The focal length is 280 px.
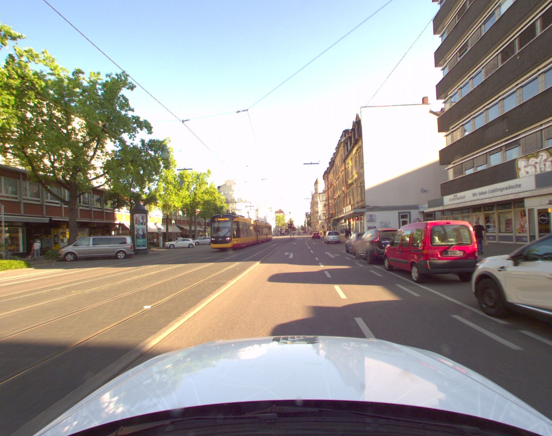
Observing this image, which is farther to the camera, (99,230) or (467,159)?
(99,230)

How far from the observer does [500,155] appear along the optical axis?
19.1 m

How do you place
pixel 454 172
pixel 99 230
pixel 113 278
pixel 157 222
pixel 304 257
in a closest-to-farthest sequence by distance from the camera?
pixel 113 278 → pixel 304 257 → pixel 454 172 → pixel 99 230 → pixel 157 222

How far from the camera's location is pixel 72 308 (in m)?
7.03

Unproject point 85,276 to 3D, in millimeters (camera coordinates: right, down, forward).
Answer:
(-9868, 3033, 15097)

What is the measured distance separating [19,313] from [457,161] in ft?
90.9

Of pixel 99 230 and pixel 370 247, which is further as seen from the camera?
pixel 99 230

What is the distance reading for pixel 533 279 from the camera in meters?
3.79

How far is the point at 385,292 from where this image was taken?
7109 mm

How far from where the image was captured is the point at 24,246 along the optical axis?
28833mm

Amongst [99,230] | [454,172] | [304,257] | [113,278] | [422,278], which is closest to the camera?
[422,278]

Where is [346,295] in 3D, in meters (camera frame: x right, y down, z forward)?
(1.82, 1.96, 6.95)

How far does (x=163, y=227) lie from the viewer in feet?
177

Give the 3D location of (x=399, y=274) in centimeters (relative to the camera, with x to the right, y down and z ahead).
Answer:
(459, 207, 997)

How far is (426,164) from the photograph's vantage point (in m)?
31.8

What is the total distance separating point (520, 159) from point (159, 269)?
21.9 metres

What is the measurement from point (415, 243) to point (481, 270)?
4029 mm

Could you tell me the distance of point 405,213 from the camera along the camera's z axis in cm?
3170

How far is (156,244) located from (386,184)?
3563 centimetres

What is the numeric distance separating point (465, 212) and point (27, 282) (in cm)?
3020

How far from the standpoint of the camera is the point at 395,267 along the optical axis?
9743 millimetres

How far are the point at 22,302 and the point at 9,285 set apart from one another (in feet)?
25.5

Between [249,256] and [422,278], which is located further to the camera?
[249,256]
